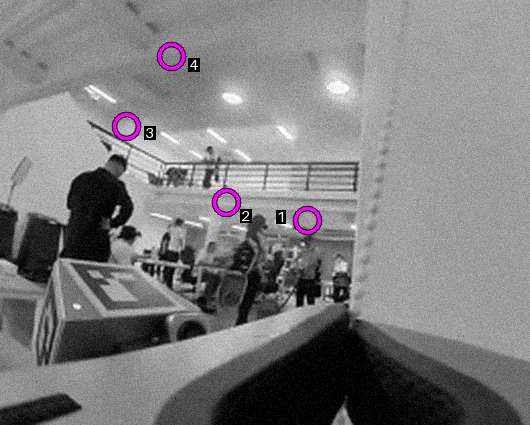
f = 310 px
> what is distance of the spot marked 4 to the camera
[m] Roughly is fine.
About 2.1 metres
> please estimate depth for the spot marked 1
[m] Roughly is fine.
About 4.5 metres
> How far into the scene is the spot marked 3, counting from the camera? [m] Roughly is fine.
About 4.4 metres
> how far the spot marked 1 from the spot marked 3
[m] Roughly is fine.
About 3.0 metres
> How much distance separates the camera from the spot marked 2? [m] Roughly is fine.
About 4.8 metres
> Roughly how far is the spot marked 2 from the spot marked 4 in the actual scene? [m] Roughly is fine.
About 2.9 metres
